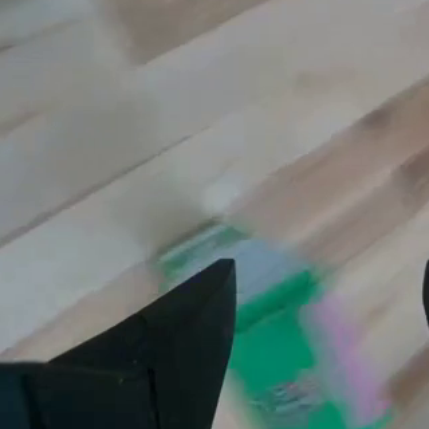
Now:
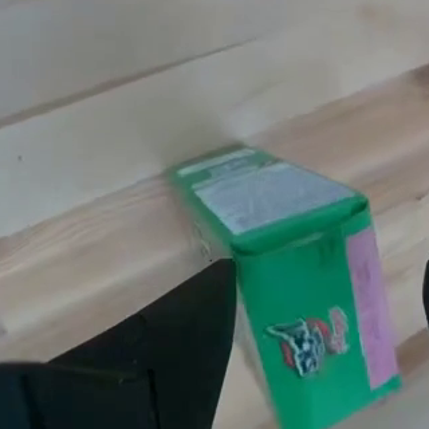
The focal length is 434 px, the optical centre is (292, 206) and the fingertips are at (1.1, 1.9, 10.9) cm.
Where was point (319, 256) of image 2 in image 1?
[288, 325]
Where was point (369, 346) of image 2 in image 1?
[343, 397]
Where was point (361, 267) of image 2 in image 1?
[324, 329]
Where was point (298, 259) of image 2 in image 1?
[271, 329]
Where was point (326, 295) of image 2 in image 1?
[294, 360]
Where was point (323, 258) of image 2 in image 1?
[291, 326]
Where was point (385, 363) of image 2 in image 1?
[364, 407]
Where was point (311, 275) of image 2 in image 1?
[282, 343]
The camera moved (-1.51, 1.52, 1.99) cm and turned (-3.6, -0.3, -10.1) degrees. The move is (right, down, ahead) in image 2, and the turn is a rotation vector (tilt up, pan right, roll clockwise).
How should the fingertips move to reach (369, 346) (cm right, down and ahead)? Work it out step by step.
Same point in image 1: (343, 397)
Lens distortion: small
Without the rotation = (343, 397) rotated by (3.6, 0.3, 10.1) degrees = (313, 371)
Parallax in x = 313 - 369 = -56 px
Pixels from centre = 313 - 292 = 21 px
Depth = (focal length * move right - pixels from centre * move ahead) / parallax = (434 * (-1.51) - 21 * 1.99) / (-56) = (-655.34 - 41.79) / (-56) = -697.13 / (-56) = 12.4 cm
Right of the camera = (x - centre x) * depth / focal length = (369 - 292) * 12.4 / 434 = 2.2 cm
Down from the camera = (y - centre y) * depth / focal length = (346 - 206) * 12.4 / 434 = 4.0 cm
Offset = (right, down, depth) - fingertips = (2.2, 4.0, 12.4) - (1.1, 1.9, 10.9) = (1.1, 2.1, 1.5) cm
Between the fingers? no
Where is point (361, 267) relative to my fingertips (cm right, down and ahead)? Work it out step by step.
Same point in image 1: (324, 329)
Lens distortion: small
Without the rotation = (324, 329) rotated by (3.6, 0.3, 10.1) degrees = (306, 304)
Parallax in x = 306 - 361 = -55 px
Pixels from centre = 306 - 292 = 14 px
Depth = (focal length * move right - pixels from centre * move ahead) / parallax = (434 * (-1.51) - 14 * 1.99) / (-55) = (-655.34 - 27.86) / (-55) = -683.2 / (-55) = 12.4 cm
Right of the camera = (x - centre x) * depth / focal length = (361 - 292) * 12.4 / 434 = 2.0 cm
Down from the camera = (y - centre y) * depth / focal length = (267 - 206) * 12.4 / 434 = 1.7 cm
Offset = (right, down, depth) - fingertips = (2.0, 1.7, 12.4) - (1.1, 1.9, 10.9) = (0.9, -0.2, 1.5) cm
Between the fingers? maybe
